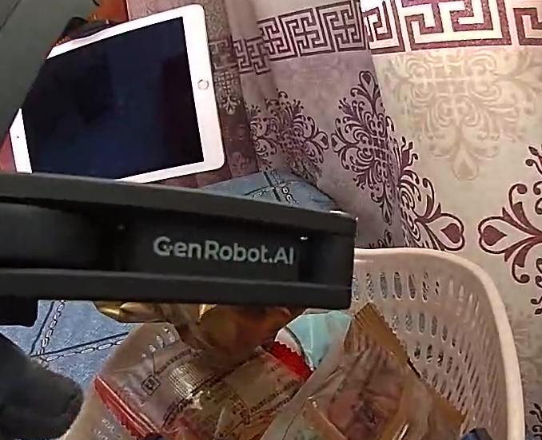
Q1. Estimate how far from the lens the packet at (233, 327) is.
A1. The depth is 159 mm.

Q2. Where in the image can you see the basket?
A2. (448, 327)

